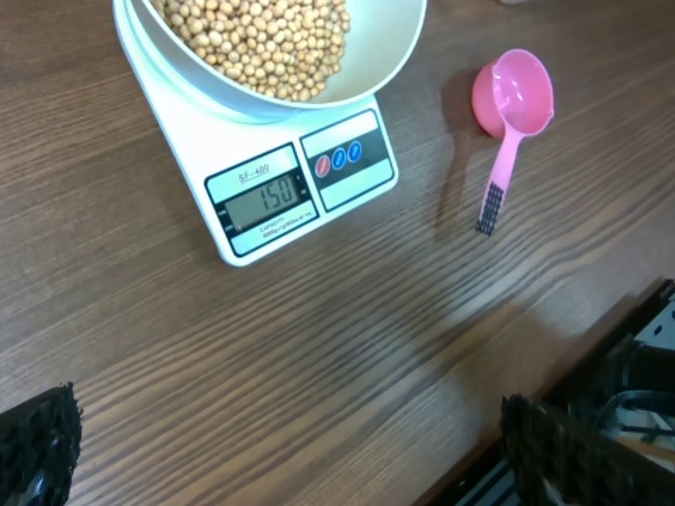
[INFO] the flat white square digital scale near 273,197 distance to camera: 30.0 centimeters
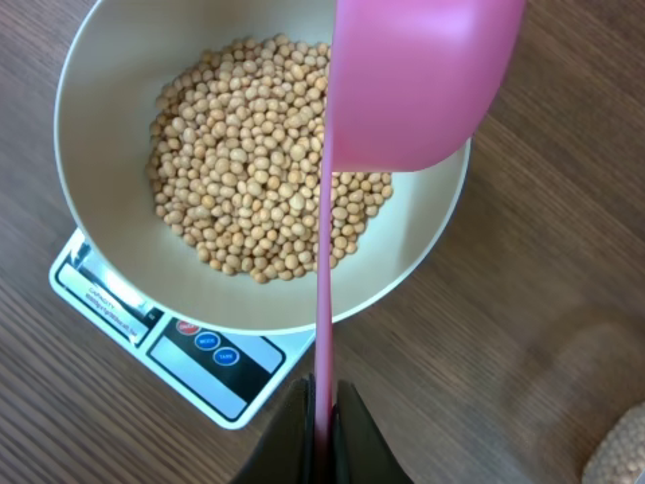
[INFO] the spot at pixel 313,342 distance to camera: 27.2 centimeters
